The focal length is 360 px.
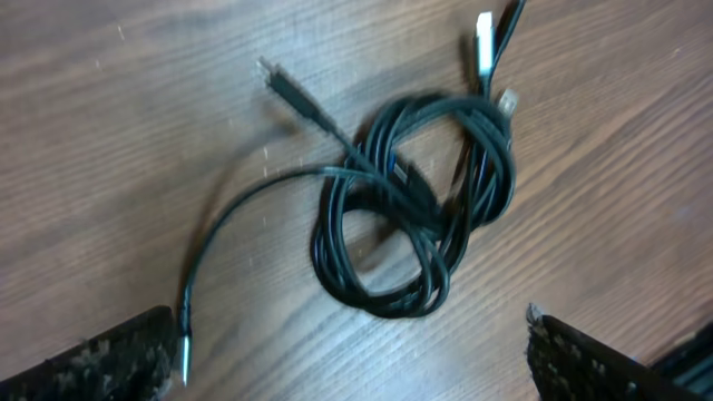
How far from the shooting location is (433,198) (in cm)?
20.2

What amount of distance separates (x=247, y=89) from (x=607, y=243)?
0.267 m

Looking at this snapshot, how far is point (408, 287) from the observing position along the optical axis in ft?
0.621

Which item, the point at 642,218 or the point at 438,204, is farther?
the point at 642,218

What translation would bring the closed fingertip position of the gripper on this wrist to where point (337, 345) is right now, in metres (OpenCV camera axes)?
(-0.012, 0.057, 0.130)

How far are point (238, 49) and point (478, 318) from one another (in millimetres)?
222

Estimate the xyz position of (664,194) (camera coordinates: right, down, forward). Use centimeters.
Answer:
(22.9, -0.5, 26.8)

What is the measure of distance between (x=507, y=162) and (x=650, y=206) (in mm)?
147

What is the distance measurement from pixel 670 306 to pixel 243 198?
1.107ft

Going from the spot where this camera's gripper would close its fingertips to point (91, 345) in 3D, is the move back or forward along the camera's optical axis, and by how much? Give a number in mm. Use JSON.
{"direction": "back", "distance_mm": 26}

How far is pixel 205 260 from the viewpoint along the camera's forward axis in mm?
198

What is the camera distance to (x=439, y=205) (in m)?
0.208

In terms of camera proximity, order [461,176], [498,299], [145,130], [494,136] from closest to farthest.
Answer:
[145,130] < [494,136] < [461,176] < [498,299]

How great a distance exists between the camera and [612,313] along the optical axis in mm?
275

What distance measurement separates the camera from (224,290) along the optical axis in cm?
20.3

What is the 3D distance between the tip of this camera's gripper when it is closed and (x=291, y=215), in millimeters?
119

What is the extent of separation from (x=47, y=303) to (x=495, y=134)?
253 millimetres

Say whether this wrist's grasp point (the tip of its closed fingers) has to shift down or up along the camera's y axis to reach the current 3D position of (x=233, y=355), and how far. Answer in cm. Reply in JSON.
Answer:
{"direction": "down", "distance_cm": 5.7}

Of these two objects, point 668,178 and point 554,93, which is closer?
point 554,93

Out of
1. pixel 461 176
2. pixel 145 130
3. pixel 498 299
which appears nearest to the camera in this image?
pixel 145 130

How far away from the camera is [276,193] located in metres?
0.202

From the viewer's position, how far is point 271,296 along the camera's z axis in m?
0.210

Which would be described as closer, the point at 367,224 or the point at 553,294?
the point at 367,224

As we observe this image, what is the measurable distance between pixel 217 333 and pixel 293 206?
0.279ft

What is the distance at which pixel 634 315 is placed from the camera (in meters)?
0.281

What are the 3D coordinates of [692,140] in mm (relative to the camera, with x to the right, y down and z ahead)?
(248, -44, 265)

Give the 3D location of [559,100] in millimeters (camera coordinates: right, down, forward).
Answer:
(131, -65, 234)
